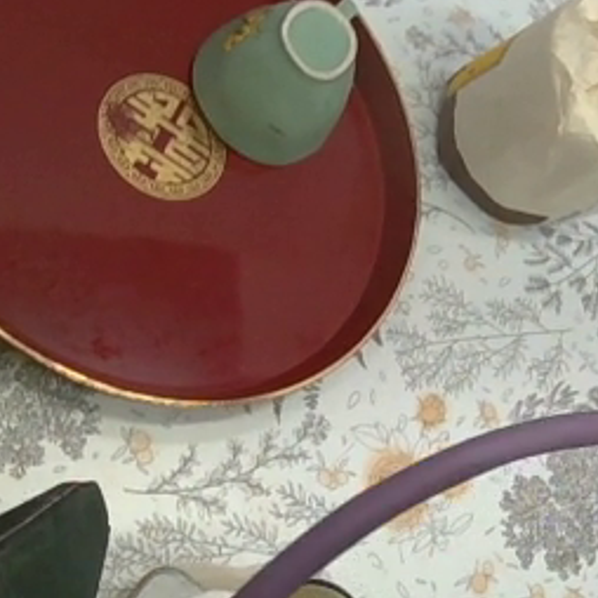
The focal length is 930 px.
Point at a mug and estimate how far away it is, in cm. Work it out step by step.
Position in the image: (271, 78)
Opposite edges: (275, 5), (275, 163)
Apparent size = 163 - 5 = 158 px
Real size ≈ 8.1 cm
Depth = focal length × real size / apparent size = 930 × 8.1 / 158 = 47.7 cm
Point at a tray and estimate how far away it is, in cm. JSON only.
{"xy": [36, 1], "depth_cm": 46.4}
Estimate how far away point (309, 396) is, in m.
0.512
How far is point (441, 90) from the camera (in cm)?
61.8
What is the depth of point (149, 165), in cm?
48.0
